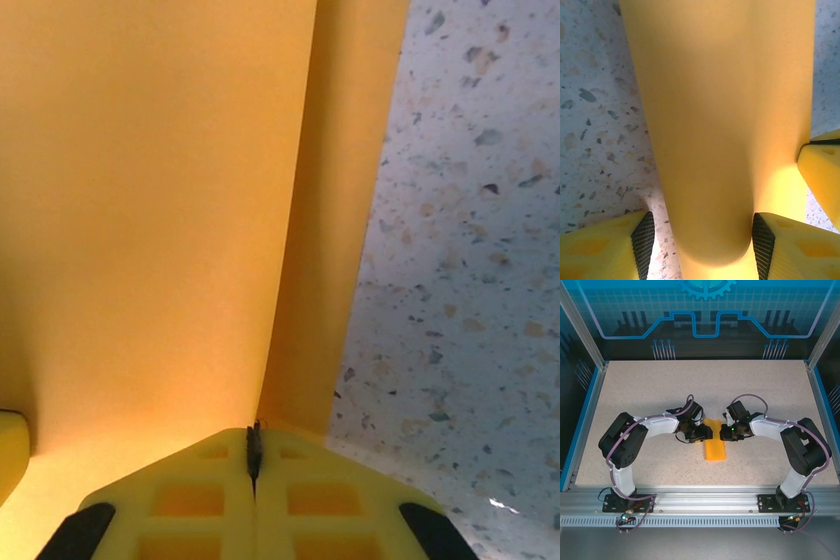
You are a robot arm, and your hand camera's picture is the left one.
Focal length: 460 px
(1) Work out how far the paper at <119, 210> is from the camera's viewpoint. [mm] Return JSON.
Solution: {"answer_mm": 91}
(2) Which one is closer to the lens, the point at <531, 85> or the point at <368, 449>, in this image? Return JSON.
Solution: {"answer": "point at <531, 85>"}
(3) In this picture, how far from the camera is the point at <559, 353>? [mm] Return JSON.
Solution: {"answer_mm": 79}
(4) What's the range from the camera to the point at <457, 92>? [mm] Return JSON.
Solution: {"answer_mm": 77}
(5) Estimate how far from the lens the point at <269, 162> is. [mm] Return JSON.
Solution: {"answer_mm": 89}
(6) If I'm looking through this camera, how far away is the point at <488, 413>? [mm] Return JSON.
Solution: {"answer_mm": 85}
